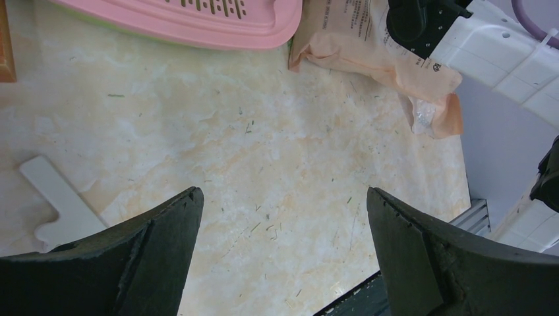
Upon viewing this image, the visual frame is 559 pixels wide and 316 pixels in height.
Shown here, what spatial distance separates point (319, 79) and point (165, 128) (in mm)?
251

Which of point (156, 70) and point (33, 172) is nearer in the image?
point (33, 172)

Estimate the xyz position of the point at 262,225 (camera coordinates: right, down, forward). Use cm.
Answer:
(-2.9, 9.0, 38.0)

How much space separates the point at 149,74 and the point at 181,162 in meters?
0.102

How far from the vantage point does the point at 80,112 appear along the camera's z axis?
0.895 feet

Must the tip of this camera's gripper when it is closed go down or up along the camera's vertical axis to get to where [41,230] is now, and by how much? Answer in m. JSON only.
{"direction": "down", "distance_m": 0.044}

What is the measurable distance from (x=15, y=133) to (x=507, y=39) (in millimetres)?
460

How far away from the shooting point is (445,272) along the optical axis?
0.076 meters

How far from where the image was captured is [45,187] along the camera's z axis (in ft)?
0.824

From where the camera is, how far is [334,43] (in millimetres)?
395

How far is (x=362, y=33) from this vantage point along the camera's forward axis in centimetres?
39.2

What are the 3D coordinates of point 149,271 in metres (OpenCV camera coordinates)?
(-0.044, 0.037, 0.093)

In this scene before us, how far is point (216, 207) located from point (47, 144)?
0.579ft

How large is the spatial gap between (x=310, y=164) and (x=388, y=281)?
1.038 feet

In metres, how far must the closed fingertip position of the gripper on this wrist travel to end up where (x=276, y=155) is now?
0.251

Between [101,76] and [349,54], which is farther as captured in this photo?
[349,54]

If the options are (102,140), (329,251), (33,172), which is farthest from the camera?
(329,251)

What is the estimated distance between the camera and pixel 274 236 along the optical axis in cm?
39.0

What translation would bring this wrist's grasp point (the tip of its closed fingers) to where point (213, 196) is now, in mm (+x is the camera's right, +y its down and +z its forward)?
(-86, 27, 195)

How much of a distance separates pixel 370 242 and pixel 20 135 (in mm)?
489

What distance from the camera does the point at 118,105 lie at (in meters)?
0.292

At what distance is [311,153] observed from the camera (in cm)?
43.6

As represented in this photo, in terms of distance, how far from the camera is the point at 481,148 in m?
0.755

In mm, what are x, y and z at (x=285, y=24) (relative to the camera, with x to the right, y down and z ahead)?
(1, -145, 307)

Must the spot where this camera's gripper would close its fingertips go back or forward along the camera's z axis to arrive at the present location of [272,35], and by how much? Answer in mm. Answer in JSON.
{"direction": "forward", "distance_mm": 153}

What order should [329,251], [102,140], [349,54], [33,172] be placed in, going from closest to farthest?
1. [33,172]
2. [102,140]
3. [349,54]
4. [329,251]

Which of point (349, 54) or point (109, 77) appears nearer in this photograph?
point (109, 77)
